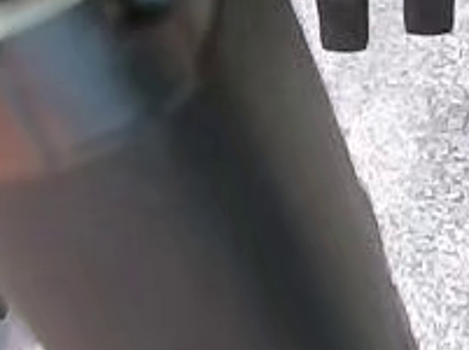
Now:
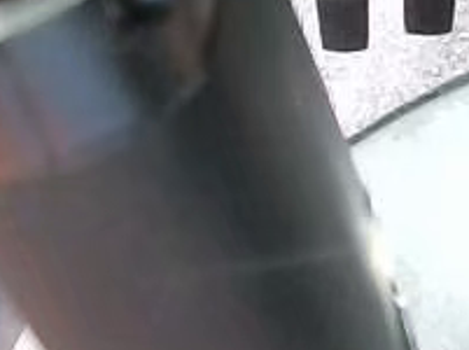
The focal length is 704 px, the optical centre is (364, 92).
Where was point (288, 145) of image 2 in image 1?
on the gripper
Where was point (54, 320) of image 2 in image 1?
on the gripper
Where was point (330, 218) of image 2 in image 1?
on the gripper
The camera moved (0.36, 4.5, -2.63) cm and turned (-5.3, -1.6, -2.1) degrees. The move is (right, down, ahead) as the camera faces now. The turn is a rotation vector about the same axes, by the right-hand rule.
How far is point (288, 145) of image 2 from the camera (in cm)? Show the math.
In image 1: it moves with the camera, so can't triangulate
Depth ≈ 7.1 cm
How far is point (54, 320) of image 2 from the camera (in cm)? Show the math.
In image 1: it moves with the camera, so can't triangulate
Depth ≈ 7.0 cm
